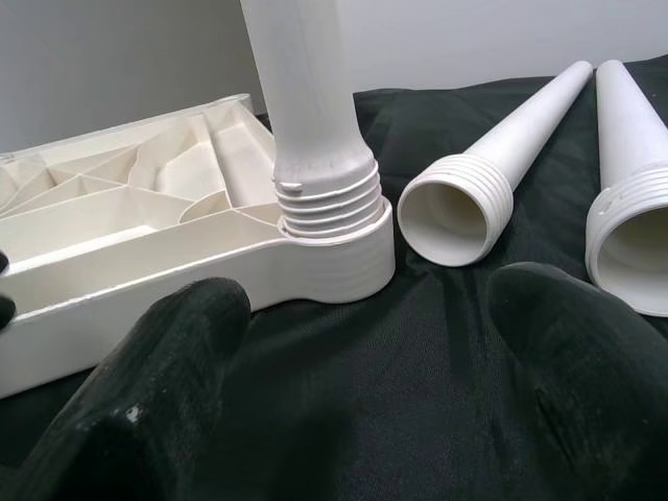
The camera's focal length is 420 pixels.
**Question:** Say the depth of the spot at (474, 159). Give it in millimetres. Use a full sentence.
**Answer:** Measured from the camera, the spot at (474, 159) is 192 mm away.

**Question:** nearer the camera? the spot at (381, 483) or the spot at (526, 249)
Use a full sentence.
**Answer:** Of the spot at (381, 483) and the spot at (526, 249), the one in front from the camera's view is the spot at (381, 483).

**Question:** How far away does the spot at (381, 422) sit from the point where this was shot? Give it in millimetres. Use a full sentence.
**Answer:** By my estimate, the spot at (381, 422) is 138 mm from the camera.

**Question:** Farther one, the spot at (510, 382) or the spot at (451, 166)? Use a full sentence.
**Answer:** Of the spot at (510, 382) and the spot at (451, 166), the one sitting further away is the spot at (451, 166).

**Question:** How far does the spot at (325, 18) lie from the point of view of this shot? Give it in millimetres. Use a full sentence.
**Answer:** From the lens, the spot at (325, 18) is about 145 mm away.

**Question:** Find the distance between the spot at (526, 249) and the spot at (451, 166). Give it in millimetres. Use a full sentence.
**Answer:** A straight line from the spot at (526, 249) to the spot at (451, 166) would be 59 mm long.

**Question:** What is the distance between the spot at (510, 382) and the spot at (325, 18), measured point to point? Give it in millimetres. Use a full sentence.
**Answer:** As the crow flies, the spot at (510, 382) to the spot at (325, 18) is 139 mm.

